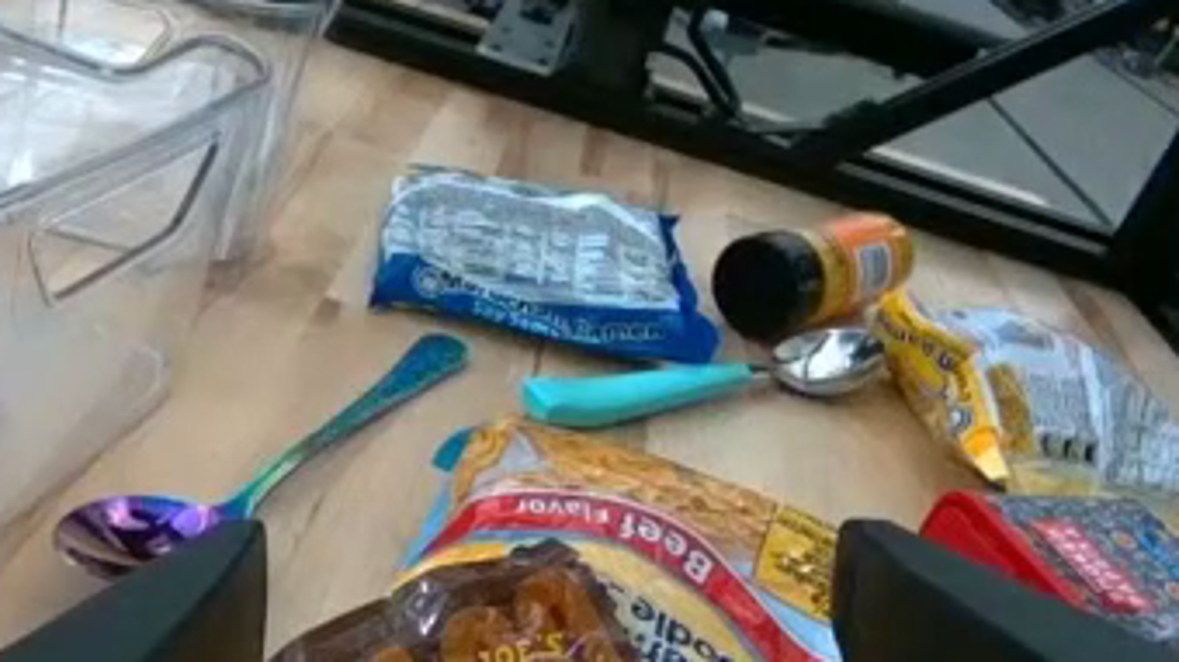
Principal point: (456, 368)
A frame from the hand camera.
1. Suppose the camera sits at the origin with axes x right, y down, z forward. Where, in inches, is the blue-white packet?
1.5, -1.6, 18.0
